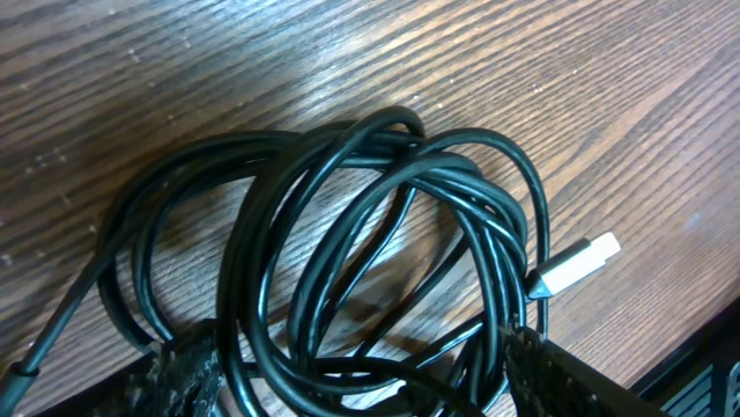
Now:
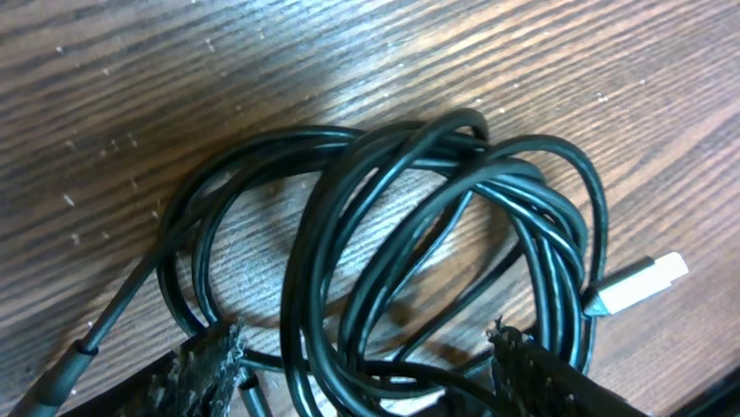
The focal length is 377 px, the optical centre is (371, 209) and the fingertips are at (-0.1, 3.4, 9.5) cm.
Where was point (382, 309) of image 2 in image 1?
[333, 307]
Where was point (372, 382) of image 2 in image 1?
[325, 380]
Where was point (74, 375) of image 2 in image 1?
[13, 400]
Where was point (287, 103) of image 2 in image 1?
[221, 110]
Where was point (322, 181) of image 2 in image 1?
[257, 185]
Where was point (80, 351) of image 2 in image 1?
[19, 374]
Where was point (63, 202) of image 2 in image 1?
out of view
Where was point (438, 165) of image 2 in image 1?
[373, 162]
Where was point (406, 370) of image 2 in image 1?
[357, 365]
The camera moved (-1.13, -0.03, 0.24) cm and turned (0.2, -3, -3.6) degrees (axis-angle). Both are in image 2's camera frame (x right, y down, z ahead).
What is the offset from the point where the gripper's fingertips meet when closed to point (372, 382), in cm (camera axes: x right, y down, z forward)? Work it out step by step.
In image 1: (325, 380)
Lens distortion: small
With the camera's turn undone = (325, 380) rotated by (-0.2, 3, 3.6) degrees = (334, 378)
Disparity in x = 334 - 372 = -38 px
Pixels from centre = 334 - 371 = -37 px
Depth = (focal length × move right - pixels from centre × move ahead) / disparity = (377 × (-1.13) - (-37) × 0.24) / (-38) = (-426.01 - (-8.88)) / (-38) = -417.13 / (-38) = 11.0 cm
Right of the camera = (x - centre x) × depth / focal length = (372 - 371) × 11.0 / 377 = 0.0 cm
Down from the camera = (y - centre y) × depth / focal length = (382 - 209) × 11.0 / 377 = 5.0 cm
Offset = (right, down, depth) - fingertips = (0.0, 5.0, 11.0) - (-0.1, 3.4, 9.5) = (0.1, 1.6, 1.5) cm
If I closed now, would that point be between the fingertips? no
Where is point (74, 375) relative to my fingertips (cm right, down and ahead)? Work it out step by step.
In image 1: (13, 400)
Lens distortion: small
With the camera's turn undone = (13, 400) rotated by (-0.2, 3, 3.6) degrees = (38, 371)
Disparity in x = 38 - 74 = -36 px
Pixels from centre = 38 - 371 = -333 px
Depth = (focal length × move right - pixels from centre × move ahead) / disparity = (377 × (-1.13) - (-333) × 0.24) / (-36) = (-426.01 - (-79.92)) / (-36) = -346.09 / (-36) = 9.6 cm
Right of the camera = (x - centre x) × depth / focal length = (74 - 371) × 9.6 / 377 = -7.6 cm
Down from the camera = (y - centre y) × depth / focal length = (375 - 209) × 9.6 / 377 = 4.2 cm
Offset = (right, down, depth) - fingertips = (-7.6, 4.2, 9.6) - (-0.1, 3.4, 9.5) = (-7.5, 0.8, 0.1) cm
If I closed now, would that point be between the fingertips? no
